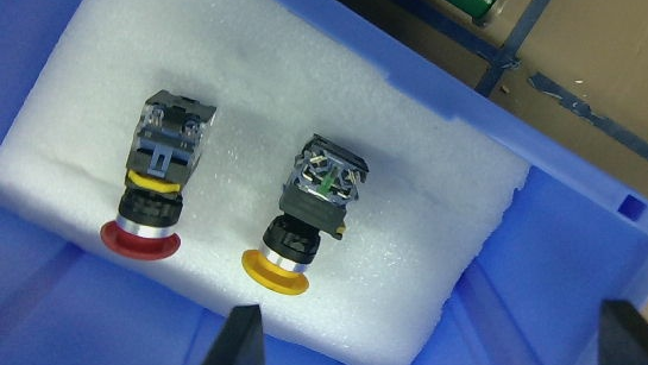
If you swept your gaze across the photo from one side edge to the other, which edge, left or right, should you start from to reach the red-capped button seen at column 158, row 176 as late as possible?
=> right
Would a person facing the camera see the yellow-capped button seen at column 307, row 212 to the right of the red-capped button seen at column 158, row 176?
=> no
